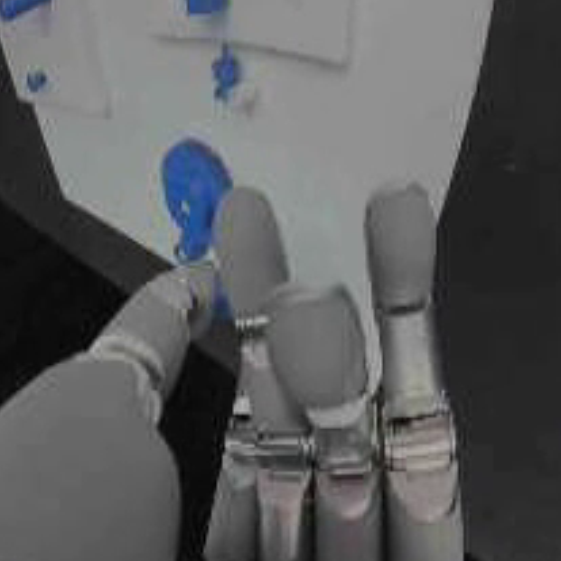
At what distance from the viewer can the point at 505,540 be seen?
243 millimetres

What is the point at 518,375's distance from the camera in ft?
0.600

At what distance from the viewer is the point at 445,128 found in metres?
0.148

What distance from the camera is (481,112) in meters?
0.140

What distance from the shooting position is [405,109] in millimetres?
154

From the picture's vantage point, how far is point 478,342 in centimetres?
19.2

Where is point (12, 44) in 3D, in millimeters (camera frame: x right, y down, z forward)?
(-229, -187, 262)

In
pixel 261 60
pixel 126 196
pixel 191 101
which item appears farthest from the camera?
pixel 126 196

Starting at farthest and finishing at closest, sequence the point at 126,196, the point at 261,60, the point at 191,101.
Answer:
the point at 126,196, the point at 191,101, the point at 261,60

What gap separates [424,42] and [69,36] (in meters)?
0.232

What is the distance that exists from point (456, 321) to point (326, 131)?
0.104m

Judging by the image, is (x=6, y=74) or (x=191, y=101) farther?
(x=6, y=74)

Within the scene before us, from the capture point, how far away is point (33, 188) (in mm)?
459

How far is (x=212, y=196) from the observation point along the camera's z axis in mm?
232

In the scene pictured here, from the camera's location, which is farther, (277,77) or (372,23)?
(277,77)

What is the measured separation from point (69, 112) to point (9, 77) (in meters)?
0.137

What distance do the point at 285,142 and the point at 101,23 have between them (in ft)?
0.478

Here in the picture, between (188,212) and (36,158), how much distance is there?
0.989 ft

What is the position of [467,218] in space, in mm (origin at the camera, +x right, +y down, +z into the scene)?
(87, -25, 166)

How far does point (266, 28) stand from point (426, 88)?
72 mm

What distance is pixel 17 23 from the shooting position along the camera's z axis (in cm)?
24.0

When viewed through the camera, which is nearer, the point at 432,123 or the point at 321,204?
the point at 432,123

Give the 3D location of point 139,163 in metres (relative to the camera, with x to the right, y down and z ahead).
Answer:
(-0.108, -0.077, 0.280)
